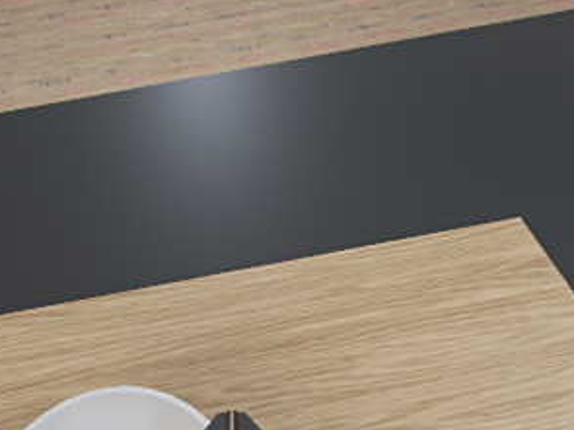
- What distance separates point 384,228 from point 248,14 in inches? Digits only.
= 60.6
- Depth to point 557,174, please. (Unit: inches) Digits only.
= 14.8
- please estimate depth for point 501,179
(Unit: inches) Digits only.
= 14.6
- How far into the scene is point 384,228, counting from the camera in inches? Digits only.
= 13.2
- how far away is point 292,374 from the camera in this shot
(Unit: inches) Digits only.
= 10.4
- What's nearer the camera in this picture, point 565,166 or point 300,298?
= point 300,298
